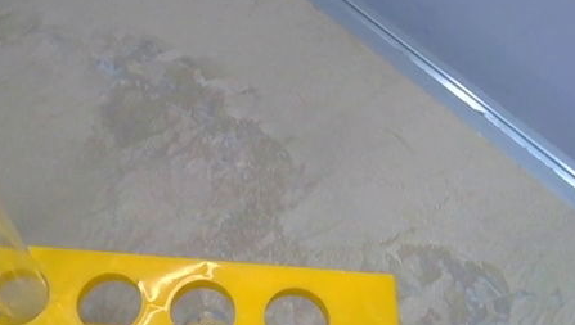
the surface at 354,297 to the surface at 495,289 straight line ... 14.5 cm
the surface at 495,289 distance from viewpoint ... 30.7 cm
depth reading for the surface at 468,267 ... 31.2 cm
